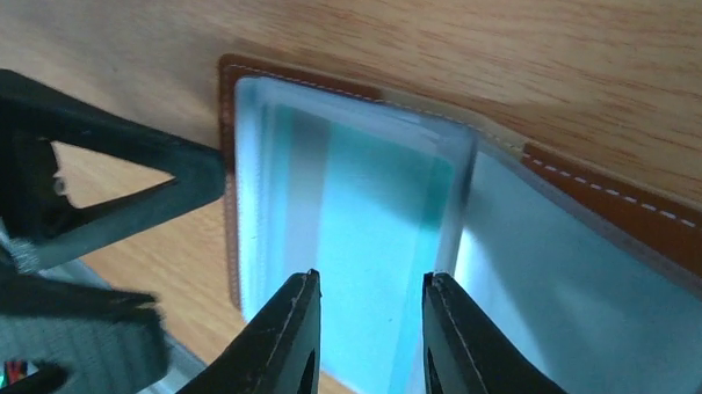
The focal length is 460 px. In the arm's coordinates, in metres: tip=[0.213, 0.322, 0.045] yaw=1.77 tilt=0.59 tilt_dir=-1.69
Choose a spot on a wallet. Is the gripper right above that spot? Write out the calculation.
Wallet: pixel (367, 184)
Where the gripper would land: (422, 248)
Gap right in the image ≈ -0.017 m
Gap up in the image ≈ 0.014 m
Image right, in the arm's axes = (cos(yaw), sin(yaw)) = (cos(1.77), sin(1.77)) = (-0.198, 0.980)
Image up, in the arm's axes = (-sin(yaw), cos(yaw)) = (-0.980, -0.198)
Move = gap right · image right + gap up · image up = -0.017 · (-0.198, 0.980) + 0.014 · (-0.980, -0.198) = (-0.010, -0.019) m
Target = tip + move = (0.213, 0.322) + (-0.010, -0.019) = (0.203, 0.303) m
Distance to move = √((-0.010)² + (-0.019)²) = 0.021 m
Lined up (within 0.02 m)? 0.021 ≥ 0.02, so no
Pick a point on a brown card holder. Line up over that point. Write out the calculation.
Brown card holder: pixel (692, 236)
Where the gripper would land: (422, 248)
Gap right in the image ≈ 0.055 m
Gap up in the image ≈ 0.012 m
Image right, in the arm's axes = (cos(yaw), sin(yaw)) = (cos(1.77), sin(1.77)) = (-0.198, 0.980)
Image up, in the arm's axes = (-sin(yaw), cos(yaw)) = (-0.980, -0.198)
Move = gap right · image right + gap up · image up = 0.055 · (-0.198, 0.980) + 0.012 · (-0.980, -0.198) = (-0.023, 0.052) m
Target = tip + move = (0.213, 0.322) + (-0.023, 0.052) = (0.190, 0.374) m
Distance to move = √((-0.023)² + 0.052²) = 0.057 m
Lined up already (within 0.02 m)? 0.057 ≥ 0.02, so no
